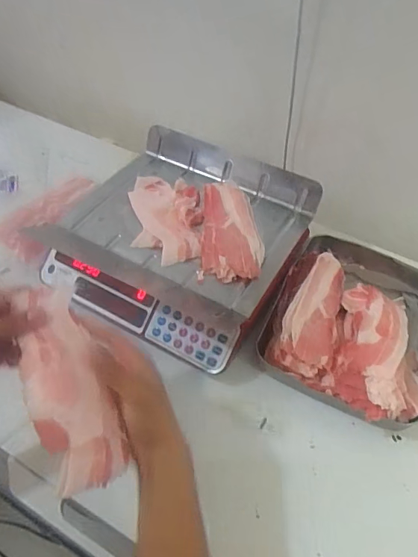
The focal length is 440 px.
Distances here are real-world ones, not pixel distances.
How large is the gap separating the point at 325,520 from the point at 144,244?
44.9cm

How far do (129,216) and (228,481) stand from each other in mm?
423

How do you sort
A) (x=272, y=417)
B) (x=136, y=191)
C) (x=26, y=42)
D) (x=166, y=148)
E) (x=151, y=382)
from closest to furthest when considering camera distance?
(x=151, y=382) < (x=272, y=417) < (x=136, y=191) < (x=166, y=148) < (x=26, y=42)

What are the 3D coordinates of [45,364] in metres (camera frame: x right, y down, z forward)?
(-0.159, 0.084, 0.424)

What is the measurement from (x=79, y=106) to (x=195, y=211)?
556 mm

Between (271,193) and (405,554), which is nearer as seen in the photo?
(405,554)

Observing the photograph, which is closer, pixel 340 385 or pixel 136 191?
pixel 340 385

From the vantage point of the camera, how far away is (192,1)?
812 mm

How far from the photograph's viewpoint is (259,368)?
65.6 cm

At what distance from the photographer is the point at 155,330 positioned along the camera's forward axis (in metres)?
0.645

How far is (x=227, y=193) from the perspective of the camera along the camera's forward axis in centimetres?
72.9

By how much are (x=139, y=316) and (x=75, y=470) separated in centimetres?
29.8

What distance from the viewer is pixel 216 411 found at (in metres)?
0.616

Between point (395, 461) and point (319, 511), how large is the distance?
0.129 metres

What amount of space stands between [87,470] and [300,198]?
530mm

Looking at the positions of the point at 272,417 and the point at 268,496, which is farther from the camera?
the point at 272,417

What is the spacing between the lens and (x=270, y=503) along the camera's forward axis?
1.784 feet

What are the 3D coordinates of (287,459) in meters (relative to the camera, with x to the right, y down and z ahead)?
(0.105, 0.242, 0.582)

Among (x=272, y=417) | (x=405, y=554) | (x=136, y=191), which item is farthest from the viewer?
(x=136, y=191)

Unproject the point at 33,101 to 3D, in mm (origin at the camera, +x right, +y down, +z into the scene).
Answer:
(-438, -440, 1087)

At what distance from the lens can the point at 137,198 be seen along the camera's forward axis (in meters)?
0.735

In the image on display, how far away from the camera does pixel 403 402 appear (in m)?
0.602

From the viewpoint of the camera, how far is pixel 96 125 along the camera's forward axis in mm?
1104
